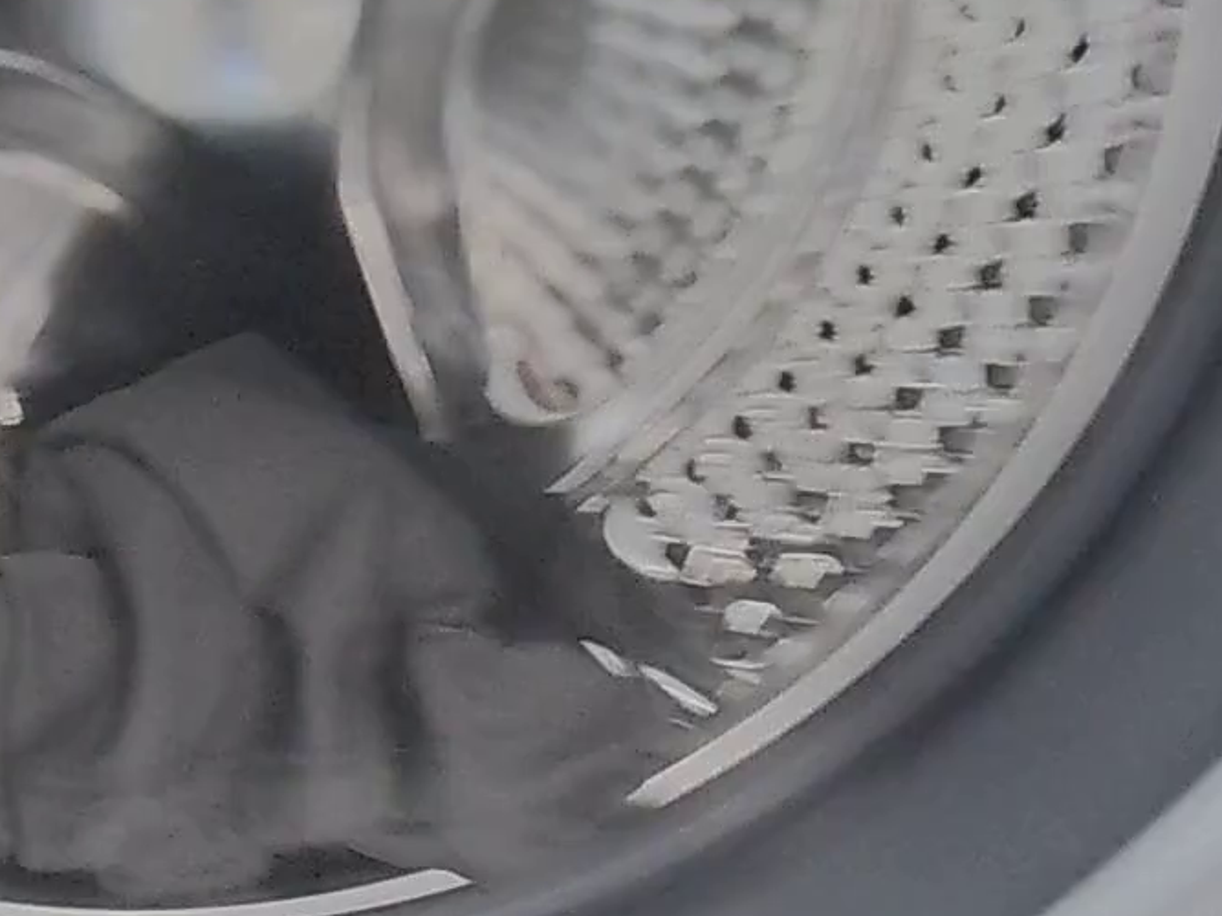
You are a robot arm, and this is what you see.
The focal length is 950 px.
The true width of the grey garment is 12.3 centimeters.
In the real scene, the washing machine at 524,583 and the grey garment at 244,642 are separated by 6.8 centimeters, point to point.
